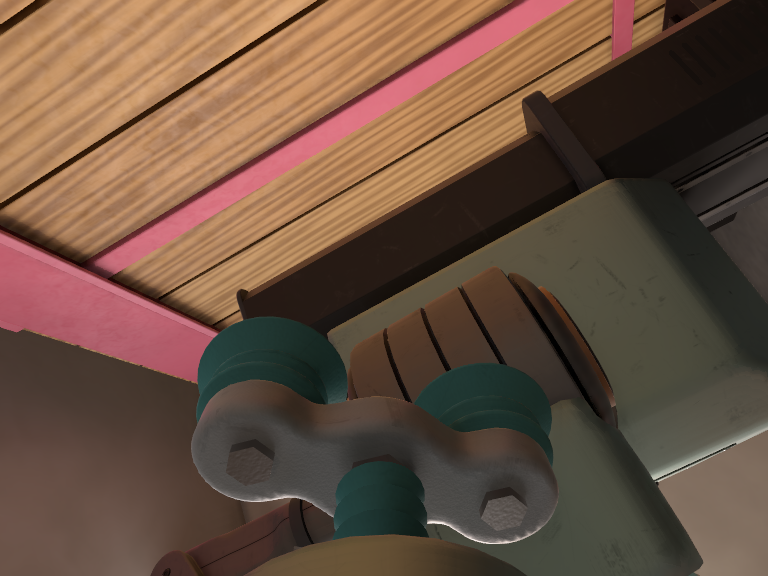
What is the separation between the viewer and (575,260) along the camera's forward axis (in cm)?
37.5

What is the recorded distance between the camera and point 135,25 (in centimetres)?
111.4

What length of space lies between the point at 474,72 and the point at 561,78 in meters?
0.327

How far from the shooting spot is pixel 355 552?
62 millimetres

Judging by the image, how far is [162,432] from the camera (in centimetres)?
265.8

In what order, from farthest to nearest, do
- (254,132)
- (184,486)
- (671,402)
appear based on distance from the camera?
(184,486)
(254,132)
(671,402)

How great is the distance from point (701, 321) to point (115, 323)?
5.899ft

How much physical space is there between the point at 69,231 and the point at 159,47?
58.6 centimetres

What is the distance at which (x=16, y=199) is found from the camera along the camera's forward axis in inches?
53.04

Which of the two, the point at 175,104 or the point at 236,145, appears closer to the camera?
the point at 175,104

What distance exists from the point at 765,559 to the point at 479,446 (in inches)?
105.69

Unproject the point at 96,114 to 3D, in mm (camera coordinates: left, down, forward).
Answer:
(614, -370, 1241)

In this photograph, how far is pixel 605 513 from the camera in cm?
21.0

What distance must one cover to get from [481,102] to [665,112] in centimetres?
130.2

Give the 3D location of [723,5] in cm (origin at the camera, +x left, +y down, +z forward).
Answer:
(-26.7, -22.2, 45.7)

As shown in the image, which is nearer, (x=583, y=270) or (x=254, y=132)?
(x=583, y=270)

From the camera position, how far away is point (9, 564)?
1695 mm

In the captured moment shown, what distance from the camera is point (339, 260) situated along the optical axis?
512 mm

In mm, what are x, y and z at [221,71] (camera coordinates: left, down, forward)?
(355, -473, 1269)

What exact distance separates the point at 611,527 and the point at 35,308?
1.752 meters

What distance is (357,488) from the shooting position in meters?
0.101

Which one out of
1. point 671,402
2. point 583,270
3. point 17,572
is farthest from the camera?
point 17,572

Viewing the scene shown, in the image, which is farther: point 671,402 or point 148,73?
point 148,73
